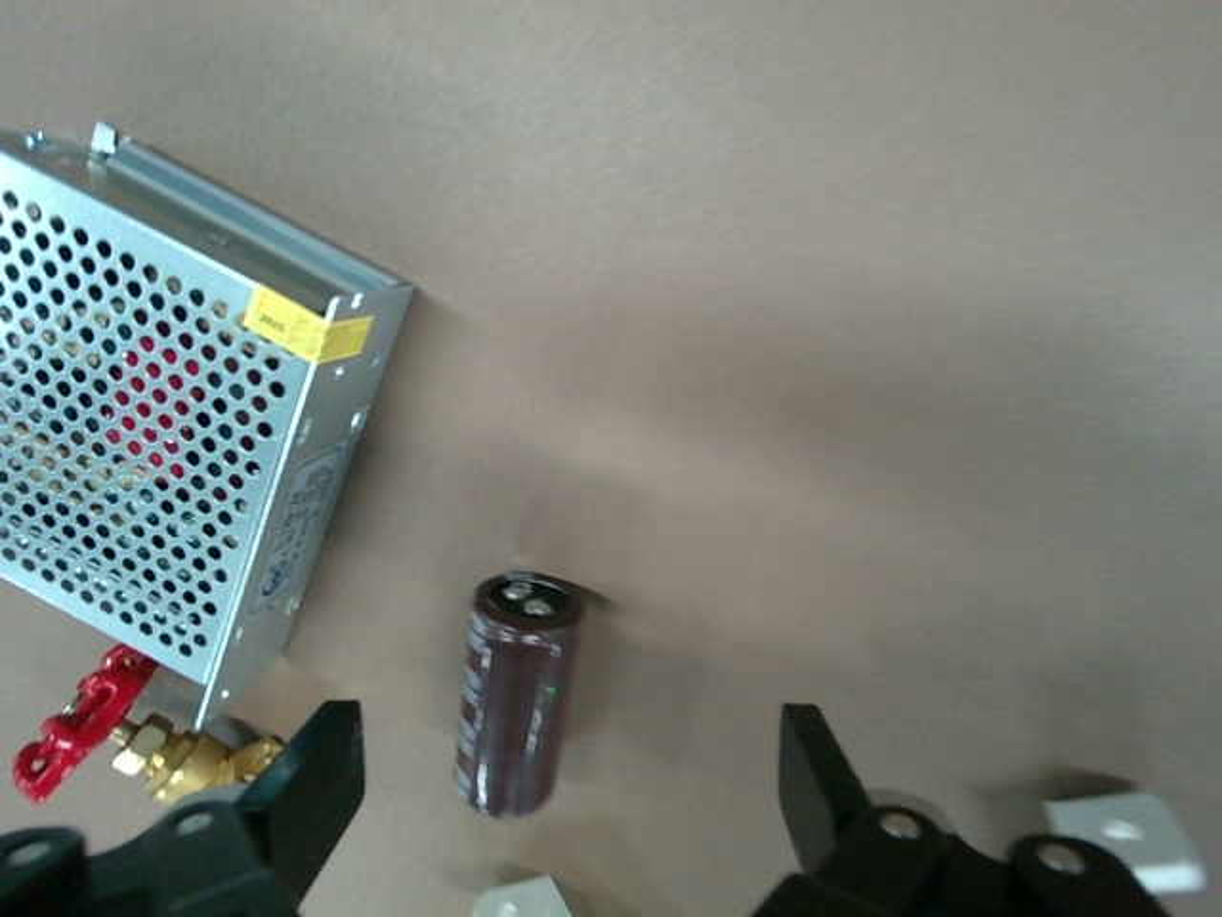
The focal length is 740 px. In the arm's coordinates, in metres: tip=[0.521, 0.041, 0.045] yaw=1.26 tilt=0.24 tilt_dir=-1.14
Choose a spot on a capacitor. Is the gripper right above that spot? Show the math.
Capacitor: at (524, 612)
Going straight down, the gripper lands at: (612, 639)
Error right in the image: about -0.020 m
Error up in the image: about 0.016 m
Image right, in the arm's axes = (cos(yaw), sin(yaw)) = (cos(1.26), sin(1.26)) = (0.306, 0.952)
Image up, in the arm's axes = (-sin(yaw), cos(yaw)) = (-0.952, 0.306)
Move = error right * image right + error up * image up = -0.020 * (0.306, 0.952) + 0.016 * (-0.952, 0.306) = (-0.021, -0.014) m
Target = tip + move = (0.521, 0.041) + (-0.021, -0.014) = (0.500, 0.027) m
Distance to move = sqrt((-0.021)^2 + (-0.014)^2) = 0.025 m
Lined up (within 0.02 m)? 0.025 >= 0.02, so no
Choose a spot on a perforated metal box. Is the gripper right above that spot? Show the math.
Perforated metal box: at (176, 438)
Going straight down, the gripper lands at: (612, 639)
Error right in the image: about -0.098 m
Error up in the image: about 0.065 m
Image right, in the arm's axes = (cos(yaw), sin(yaw)) = (cos(1.26), sin(1.26)) = (0.306, 0.952)
Image up, in the arm's axes = (-sin(yaw), cos(yaw)) = (-0.952, 0.306)
Move = error right * image right + error up * image up = -0.098 * (0.306, 0.952) + 0.065 * (-0.952, 0.306) = (-0.092, -0.073) m
Target = tip + move = (0.521, 0.041) + (-0.092, -0.073) = (0.429, -0.032) m
Distance to move = sqrt((-0.092)^2 + (-0.073)^2) = 0.117 m
Lined up (within 0.02 m)? 0.117 >= 0.02, so no
